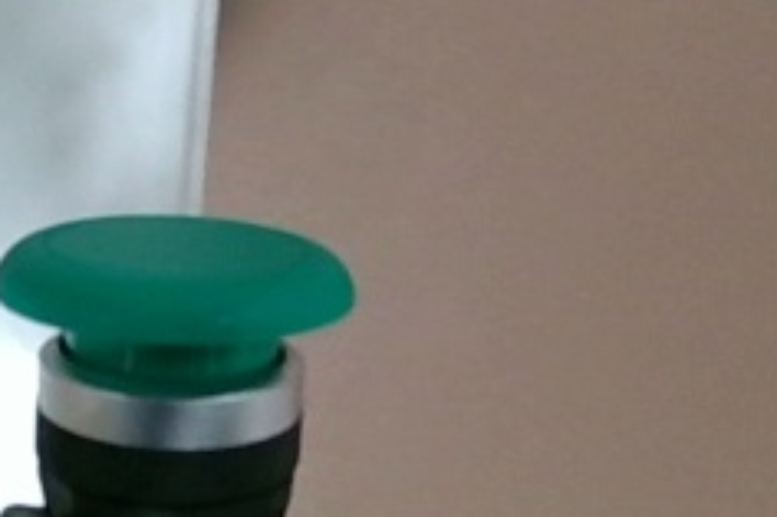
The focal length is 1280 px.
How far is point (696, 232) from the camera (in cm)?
36.8
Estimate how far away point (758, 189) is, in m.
0.370
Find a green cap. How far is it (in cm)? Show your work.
Location: (166, 304)
Endpoints: (4, 304), (350, 304)
Apparent size = 350 - 4 = 346 px
True size: about 3.6 cm
Depth = focal length * true size / apparent size = 1280 * 3.6 / 346 = 13.3 cm
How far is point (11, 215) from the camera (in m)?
0.258
